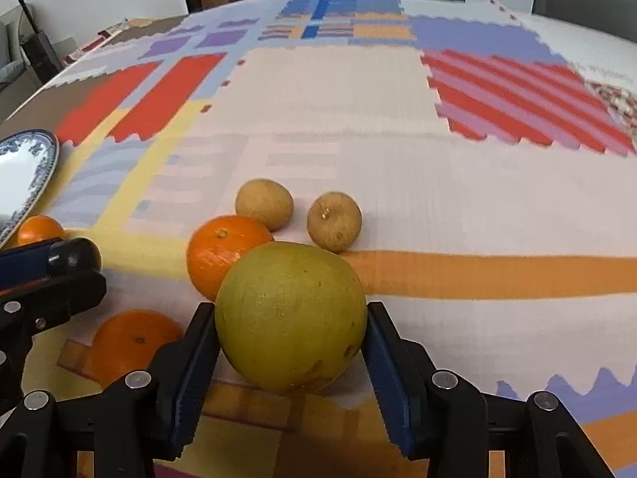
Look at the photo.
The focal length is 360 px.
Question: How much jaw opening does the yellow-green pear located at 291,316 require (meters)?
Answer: A gripper closing on the yellow-green pear located at 291,316 needs an opening of about 0.047 m.

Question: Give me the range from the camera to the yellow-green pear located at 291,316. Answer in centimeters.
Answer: The z-distance from the camera to the yellow-green pear located at 291,316 is 9.5 cm.

